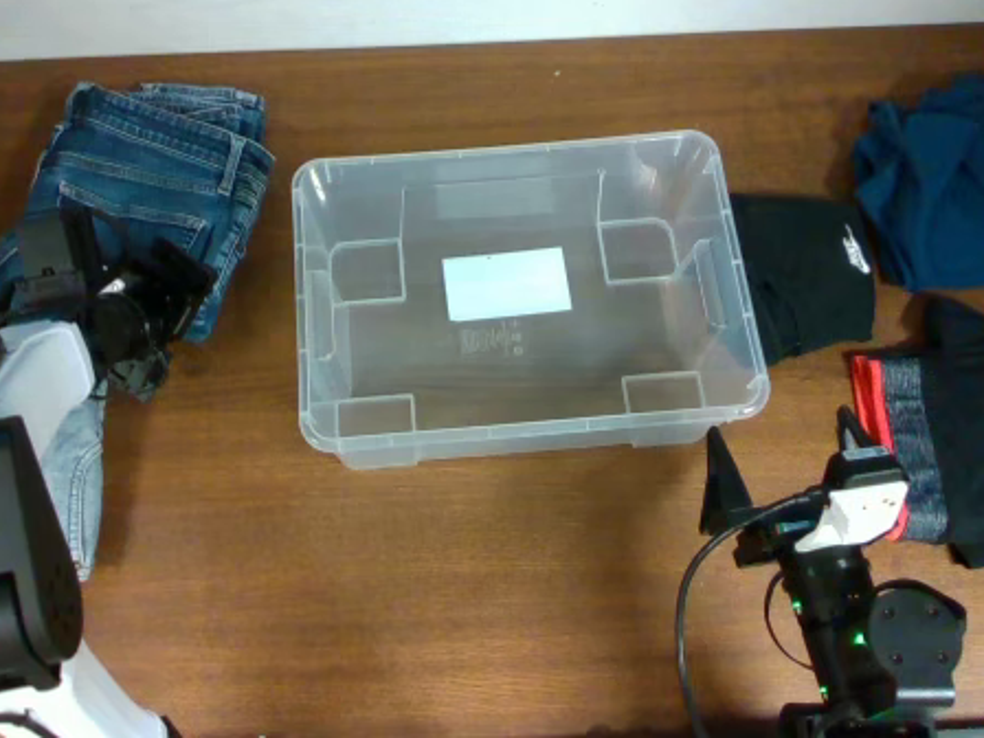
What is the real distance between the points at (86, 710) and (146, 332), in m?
0.34
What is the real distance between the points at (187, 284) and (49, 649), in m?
0.44
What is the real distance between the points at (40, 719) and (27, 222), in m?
0.36
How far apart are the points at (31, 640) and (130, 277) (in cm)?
43.6
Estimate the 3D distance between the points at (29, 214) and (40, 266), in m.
0.04
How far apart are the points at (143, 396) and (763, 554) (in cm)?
54.3
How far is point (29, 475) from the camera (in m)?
0.50
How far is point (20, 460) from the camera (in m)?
0.49
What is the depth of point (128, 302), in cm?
82.3
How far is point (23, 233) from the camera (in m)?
0.74
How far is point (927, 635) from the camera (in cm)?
59.7
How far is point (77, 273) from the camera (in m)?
0.74
